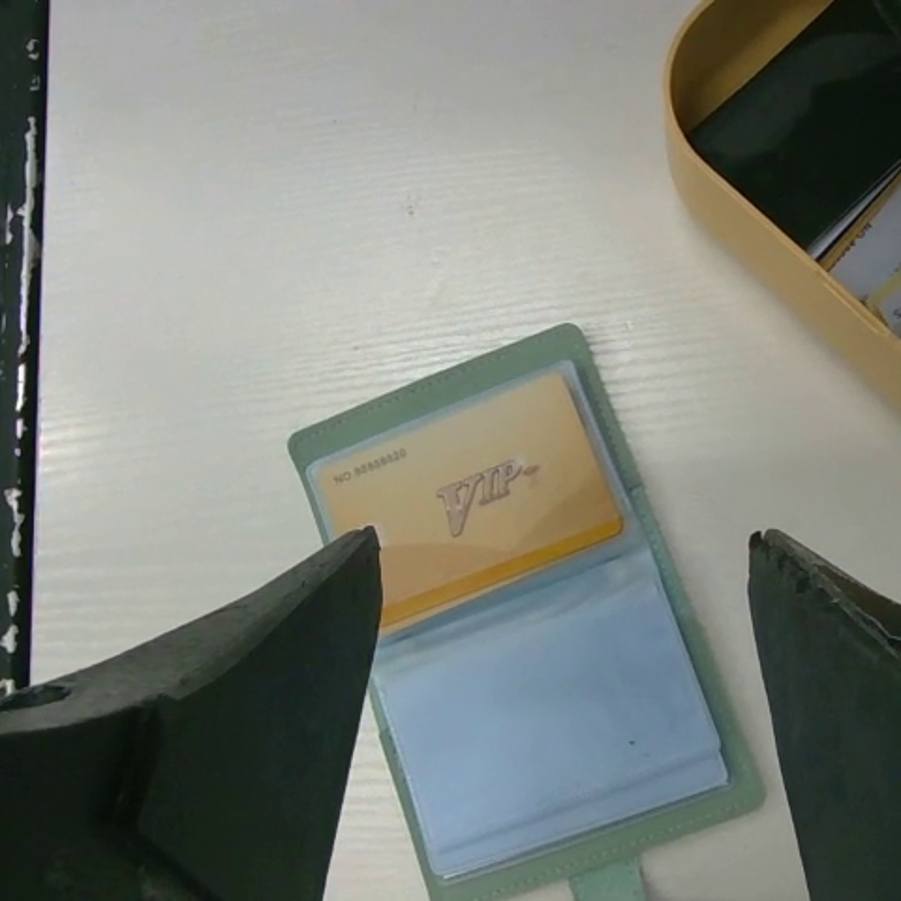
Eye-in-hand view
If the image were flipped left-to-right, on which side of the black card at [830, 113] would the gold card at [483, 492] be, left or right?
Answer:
right
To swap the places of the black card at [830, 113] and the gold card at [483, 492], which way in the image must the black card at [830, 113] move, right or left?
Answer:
left
